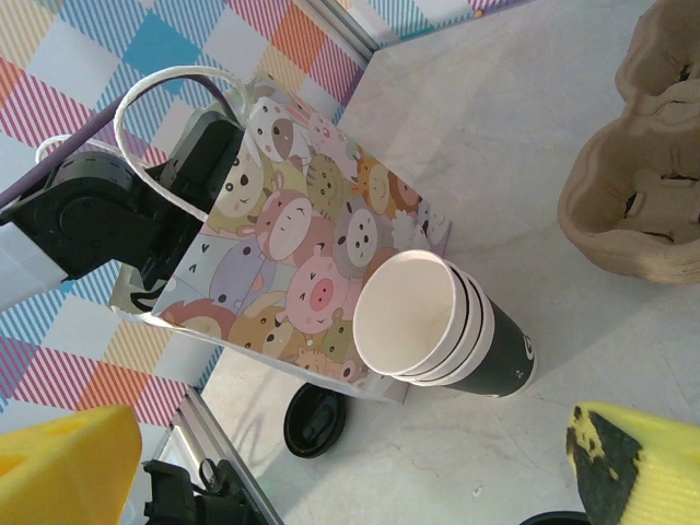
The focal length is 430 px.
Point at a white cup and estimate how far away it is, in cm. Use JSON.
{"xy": [409, 322], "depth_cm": 34.7}
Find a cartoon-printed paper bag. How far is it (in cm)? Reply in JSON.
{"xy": [310, 213], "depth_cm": 33.5}
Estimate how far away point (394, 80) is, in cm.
71.4
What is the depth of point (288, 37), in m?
0.770
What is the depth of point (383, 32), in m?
0.791
